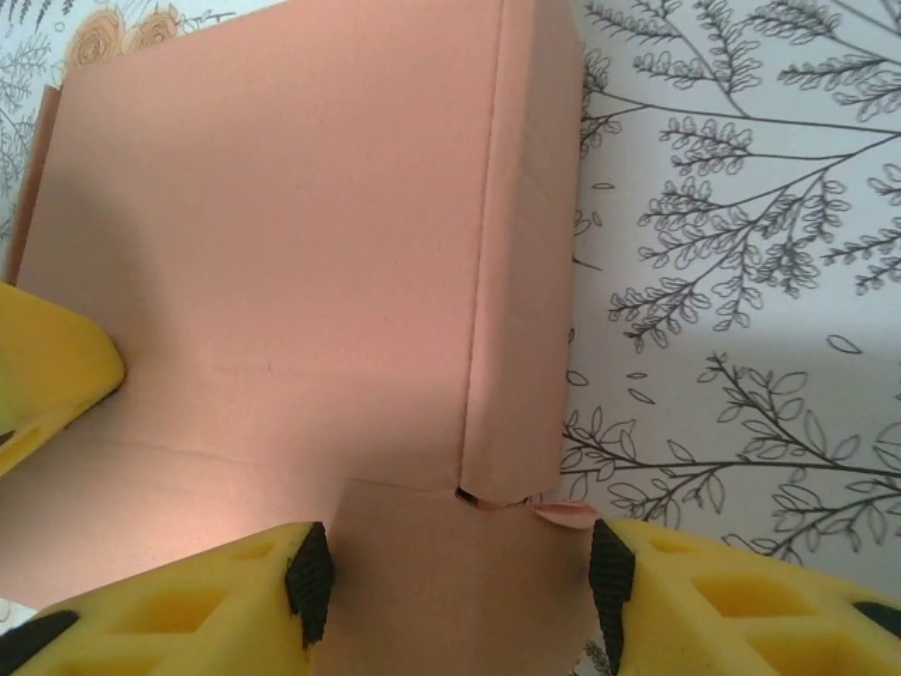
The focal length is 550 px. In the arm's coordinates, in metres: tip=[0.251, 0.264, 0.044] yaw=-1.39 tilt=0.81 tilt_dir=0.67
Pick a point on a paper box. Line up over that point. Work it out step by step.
Paper box: pixel (304, 203)
Going straight down, the gripper lands at: (461, 547)
Gap right in the picture ~ -0.030 m
Gap up in the picture ~ 0.068 m
Picture right, in the arm's axes = (cos(yaw), sin(yaw)) = (cos(-1.39), sin(-1.39)) = (0.180, -0.984)
Picture up, in the arm's axes = (-sin(yaw), cos(yaw)) = (0.984, 0.180)
Move = gap right * picture right + gap up * picture up = -0.030 * (0.180, -0.984) + 0.068 * (0.984, 0.180) = (0.062, 0.042) m
Target = tip + move = (0.251, 0.264) + (0.062, 0.042) = (0.313, 0.306) m
Length of the move = sqrt(0.062**2 + 0.042**2) = 0.075 m
Already lined up (within 0.02 m)? 0.075 >= 0.02, so no
